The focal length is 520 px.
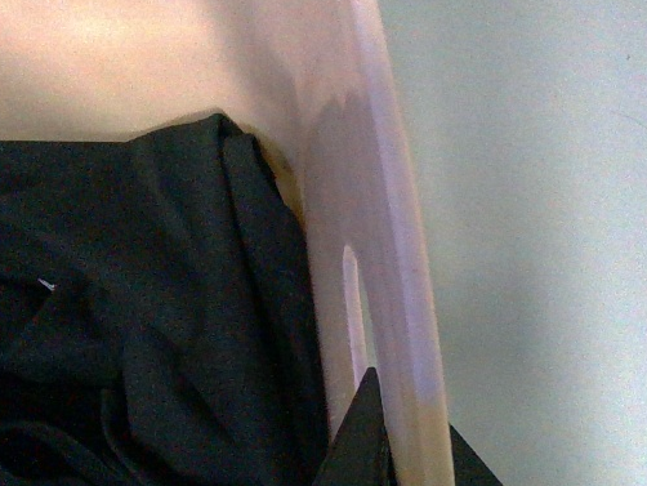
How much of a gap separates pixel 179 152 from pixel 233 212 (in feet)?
0.10

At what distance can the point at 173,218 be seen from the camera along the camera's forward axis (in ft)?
0.64

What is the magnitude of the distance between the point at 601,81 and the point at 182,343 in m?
0.24

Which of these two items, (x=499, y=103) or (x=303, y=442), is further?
(x=499, y=103)

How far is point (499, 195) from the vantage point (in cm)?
25.2

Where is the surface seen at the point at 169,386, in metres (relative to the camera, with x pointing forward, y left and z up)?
(0.185, 0.056, -0.052)

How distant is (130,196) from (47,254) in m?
0.04

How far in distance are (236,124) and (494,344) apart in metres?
0.16

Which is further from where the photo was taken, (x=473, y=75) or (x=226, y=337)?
(x=473, y=75)

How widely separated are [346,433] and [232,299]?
11.5cm

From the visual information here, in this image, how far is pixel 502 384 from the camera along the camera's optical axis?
0.24m

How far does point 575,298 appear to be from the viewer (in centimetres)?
24.5

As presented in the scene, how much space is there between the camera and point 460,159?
25.4 centimetres

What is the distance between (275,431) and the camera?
6.90 inches

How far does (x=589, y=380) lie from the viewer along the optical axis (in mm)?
240

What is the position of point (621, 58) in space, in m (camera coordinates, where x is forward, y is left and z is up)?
(0.262, -0.152, 0.094)

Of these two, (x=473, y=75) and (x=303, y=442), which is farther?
(x=473, y=75)

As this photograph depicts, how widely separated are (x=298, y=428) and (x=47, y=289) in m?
0.12

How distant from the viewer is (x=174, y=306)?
7.35 inches

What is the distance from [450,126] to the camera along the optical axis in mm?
256

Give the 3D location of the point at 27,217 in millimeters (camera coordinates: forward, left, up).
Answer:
(198, 113, 10)
